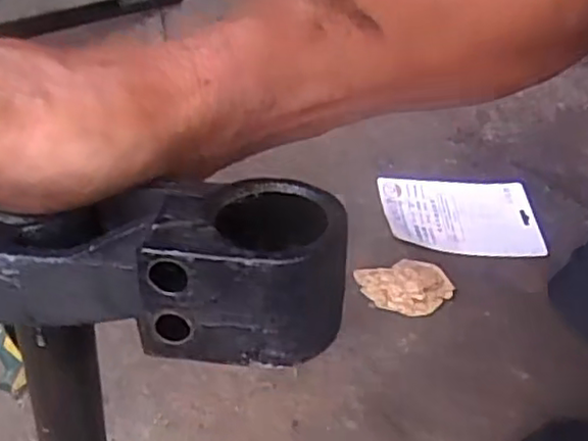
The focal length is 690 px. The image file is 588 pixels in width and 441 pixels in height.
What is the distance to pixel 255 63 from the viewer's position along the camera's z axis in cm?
22.1

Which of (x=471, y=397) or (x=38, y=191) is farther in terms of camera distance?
(x=471, y=397)

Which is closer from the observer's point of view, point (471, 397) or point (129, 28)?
point (471, 397)

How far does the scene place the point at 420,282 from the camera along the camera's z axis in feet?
2.10

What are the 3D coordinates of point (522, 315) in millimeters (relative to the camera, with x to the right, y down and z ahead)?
(205, 86, 623)

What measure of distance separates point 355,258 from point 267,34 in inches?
18.19

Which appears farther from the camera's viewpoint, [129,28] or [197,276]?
[129,28]

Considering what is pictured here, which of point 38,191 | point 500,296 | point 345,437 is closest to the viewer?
point 38,191

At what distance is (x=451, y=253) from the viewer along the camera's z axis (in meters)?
0.69

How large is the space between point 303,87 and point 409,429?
0.38m

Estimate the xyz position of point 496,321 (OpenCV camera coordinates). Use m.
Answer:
(0.182, 0.090, 0.622)

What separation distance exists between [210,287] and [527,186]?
0.68 meters

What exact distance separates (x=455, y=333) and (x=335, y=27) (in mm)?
433

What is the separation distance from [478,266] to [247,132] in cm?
48.9

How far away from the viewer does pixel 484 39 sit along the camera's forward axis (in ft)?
0.89

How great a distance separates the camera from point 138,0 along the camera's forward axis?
944 mm

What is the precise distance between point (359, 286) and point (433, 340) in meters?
0.08

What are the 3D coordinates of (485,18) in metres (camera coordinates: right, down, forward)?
(0.076, -0.080, 0.271)

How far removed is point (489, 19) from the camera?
27.2cm

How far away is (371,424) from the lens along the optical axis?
54.0 centimetres

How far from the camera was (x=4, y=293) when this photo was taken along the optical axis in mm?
184

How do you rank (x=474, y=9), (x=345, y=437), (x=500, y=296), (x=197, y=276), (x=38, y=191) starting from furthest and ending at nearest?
(x=500, y=296) → (x=345, y=437) → (x=474, y=9) → (x=38, y=191) → (x=197, y=276)

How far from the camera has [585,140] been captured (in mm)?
855
